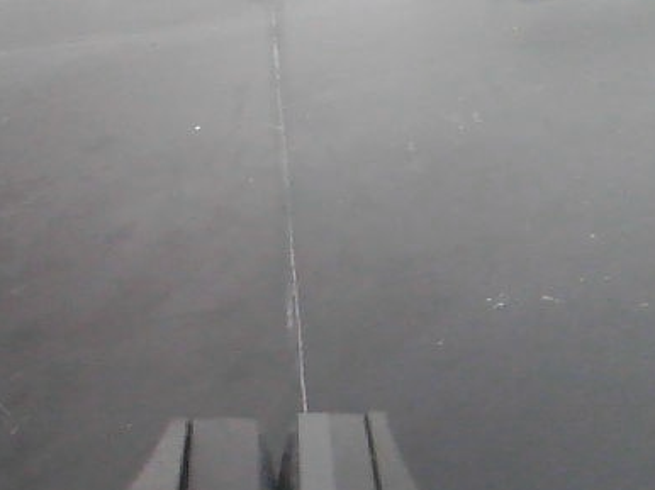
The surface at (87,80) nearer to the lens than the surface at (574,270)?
No.
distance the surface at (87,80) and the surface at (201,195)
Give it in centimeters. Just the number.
19.3
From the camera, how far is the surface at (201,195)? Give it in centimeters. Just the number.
42.5
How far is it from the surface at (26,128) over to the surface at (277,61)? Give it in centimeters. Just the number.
16.8
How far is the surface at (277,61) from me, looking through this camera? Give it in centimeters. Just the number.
55.9
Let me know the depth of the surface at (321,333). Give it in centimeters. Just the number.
32.9
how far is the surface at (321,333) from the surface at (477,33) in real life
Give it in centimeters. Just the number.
30.7
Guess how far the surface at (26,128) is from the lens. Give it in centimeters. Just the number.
51.3
